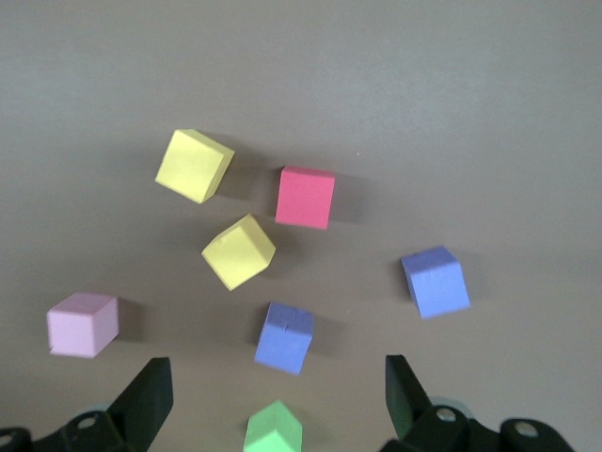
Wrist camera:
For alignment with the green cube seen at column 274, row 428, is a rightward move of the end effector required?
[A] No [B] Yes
A
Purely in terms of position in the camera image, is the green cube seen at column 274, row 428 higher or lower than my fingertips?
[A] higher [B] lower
B
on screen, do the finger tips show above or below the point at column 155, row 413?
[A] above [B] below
A
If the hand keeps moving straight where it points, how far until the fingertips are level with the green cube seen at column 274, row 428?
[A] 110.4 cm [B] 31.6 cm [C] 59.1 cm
B
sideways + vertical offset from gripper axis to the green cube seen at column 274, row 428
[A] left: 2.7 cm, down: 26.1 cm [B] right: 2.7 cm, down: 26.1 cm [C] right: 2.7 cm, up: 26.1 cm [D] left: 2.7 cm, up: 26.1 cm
A
